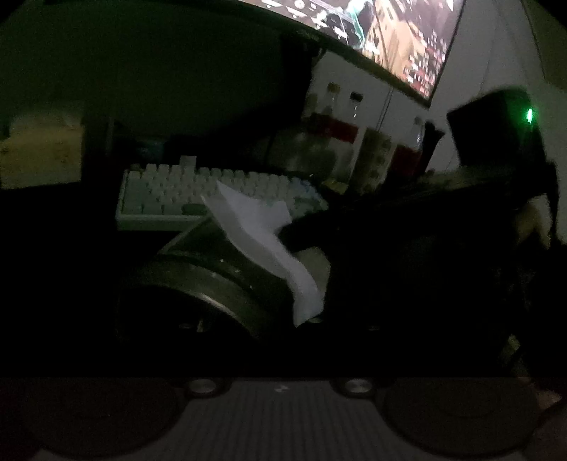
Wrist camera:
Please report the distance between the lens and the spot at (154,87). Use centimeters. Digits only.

40

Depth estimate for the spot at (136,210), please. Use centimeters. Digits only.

24

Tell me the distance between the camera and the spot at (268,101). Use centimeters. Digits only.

52

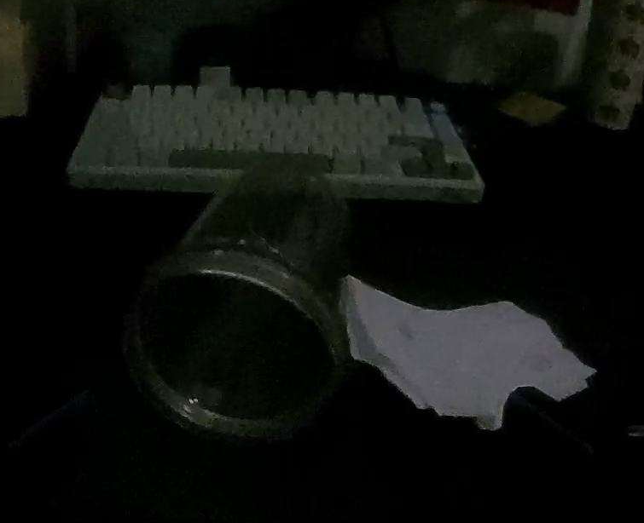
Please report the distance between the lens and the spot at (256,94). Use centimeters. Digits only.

52

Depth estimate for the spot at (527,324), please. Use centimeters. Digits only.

37

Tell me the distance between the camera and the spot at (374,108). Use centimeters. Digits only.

52

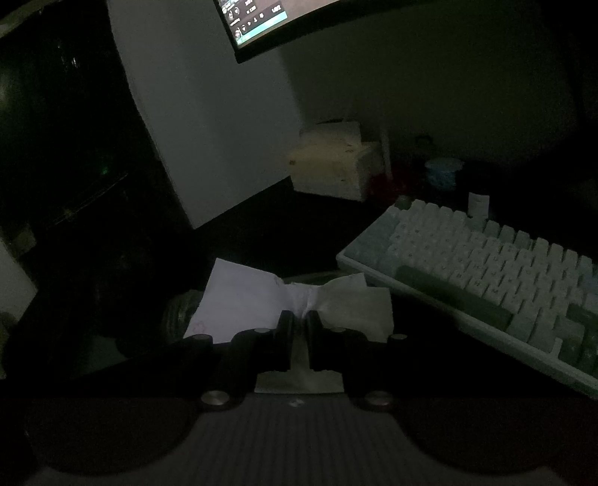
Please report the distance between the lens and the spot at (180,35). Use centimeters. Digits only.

73

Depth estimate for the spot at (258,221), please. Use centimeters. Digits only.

46

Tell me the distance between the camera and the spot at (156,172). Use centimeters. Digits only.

105

